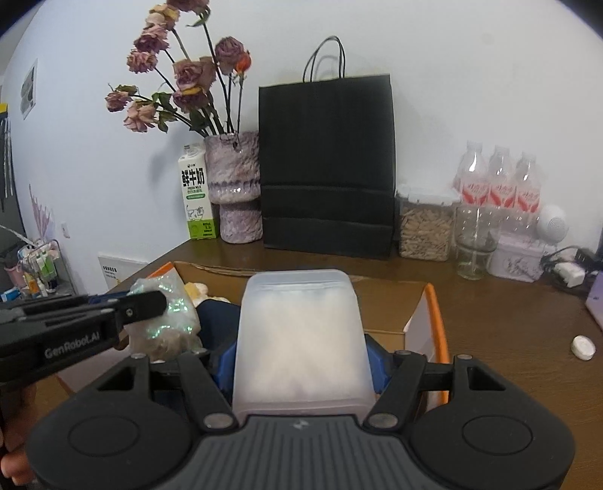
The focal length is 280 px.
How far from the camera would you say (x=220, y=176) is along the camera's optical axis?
1.754 ft

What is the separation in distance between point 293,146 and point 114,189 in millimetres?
802

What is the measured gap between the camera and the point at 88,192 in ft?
3.039

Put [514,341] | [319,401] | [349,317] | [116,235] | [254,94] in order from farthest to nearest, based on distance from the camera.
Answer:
1. [116,235]
2. [254,94]
3. [514,341]
4. [349,317]
5. [319,401]

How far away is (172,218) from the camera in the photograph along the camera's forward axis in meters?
0.806

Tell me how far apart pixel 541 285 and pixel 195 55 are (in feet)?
3.098

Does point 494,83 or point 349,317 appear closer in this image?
point 349,317

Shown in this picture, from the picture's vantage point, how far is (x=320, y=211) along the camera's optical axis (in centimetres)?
51.0

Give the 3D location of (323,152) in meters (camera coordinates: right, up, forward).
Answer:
(0.035, 0.211, 0.463)

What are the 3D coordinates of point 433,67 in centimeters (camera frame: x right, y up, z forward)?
(25.6, 40.2, 39.6)

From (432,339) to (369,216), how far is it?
12.11 inches

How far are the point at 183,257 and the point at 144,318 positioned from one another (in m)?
0.439

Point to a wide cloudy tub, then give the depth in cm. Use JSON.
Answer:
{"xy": [300, 336], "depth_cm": 10.2}

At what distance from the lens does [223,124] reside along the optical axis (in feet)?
1.651

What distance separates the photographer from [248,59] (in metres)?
0.334

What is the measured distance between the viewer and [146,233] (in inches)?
34.94

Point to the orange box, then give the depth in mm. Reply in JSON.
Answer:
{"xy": [437, 320], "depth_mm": 218}

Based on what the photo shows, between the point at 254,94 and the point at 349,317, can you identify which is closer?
the point at 349,317

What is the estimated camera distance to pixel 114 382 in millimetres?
68
